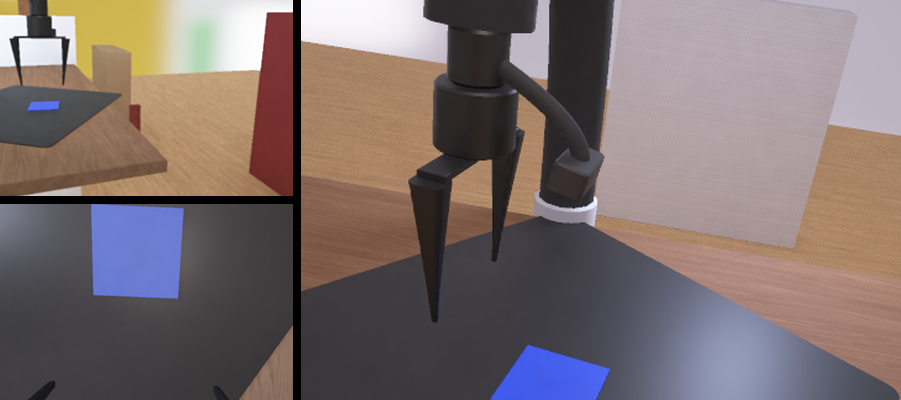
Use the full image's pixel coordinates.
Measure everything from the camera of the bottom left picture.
Input: what's the forward distance to the tile from the fingertips along the tool axis
[a] 16.0 centimeters
[b] 7.9 centimeters
Output: b
Input: vertical offset, wrist-cam image, gripper line to the tile
[a] up by 8.7 centimeters
[b] down by 8.7 centimeters
Output: a
